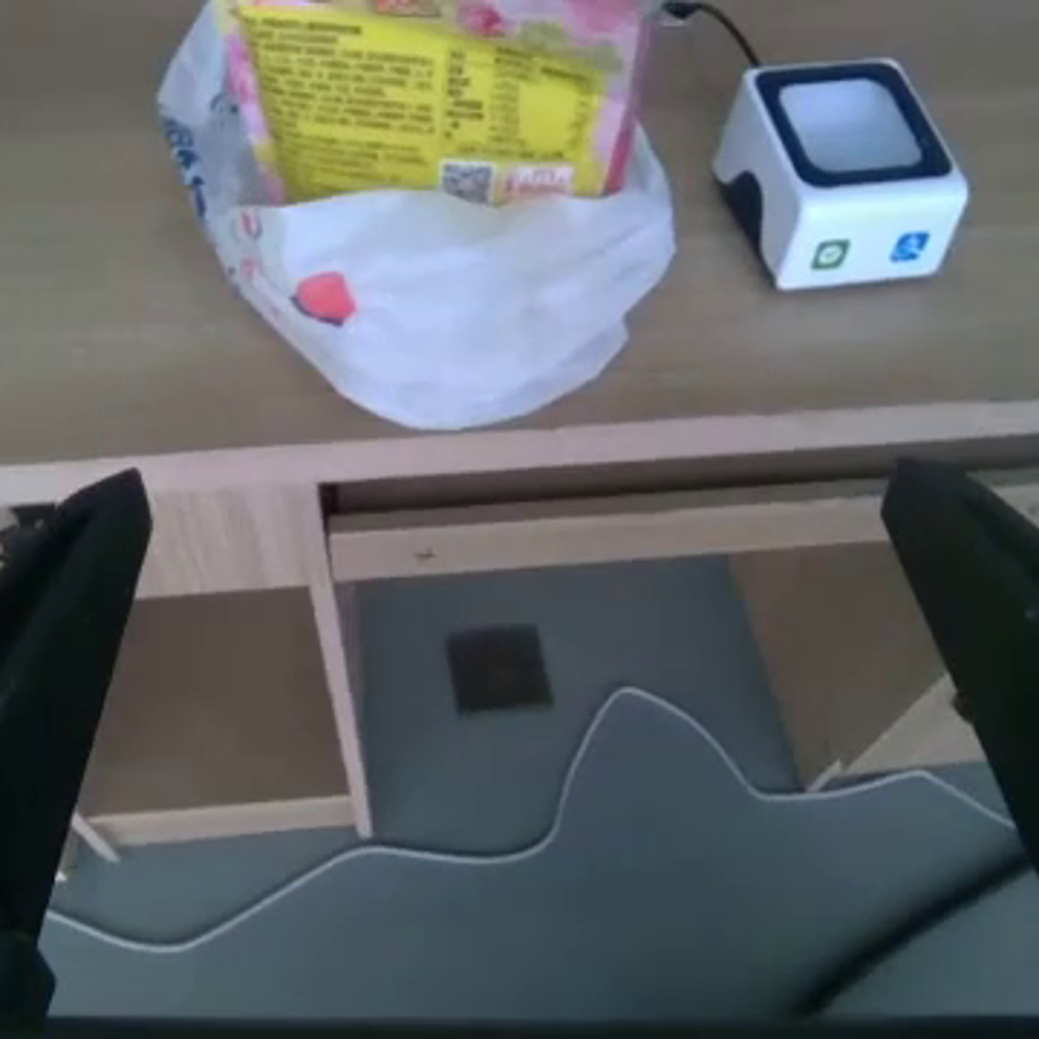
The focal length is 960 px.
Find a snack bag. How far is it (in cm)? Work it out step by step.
Position in the image: (460, 96)
Edges: (238, 102), (633, 102)
Apparent size = 633 - 238 = 395 px
Physical size ≈ 16.7 cm
Distance = focal length * physical size / apparent size = 960 * 16.7 / 395 = 40.6 cm
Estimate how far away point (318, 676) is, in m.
0.98
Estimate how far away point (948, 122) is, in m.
0.60
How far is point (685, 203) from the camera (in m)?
0.55
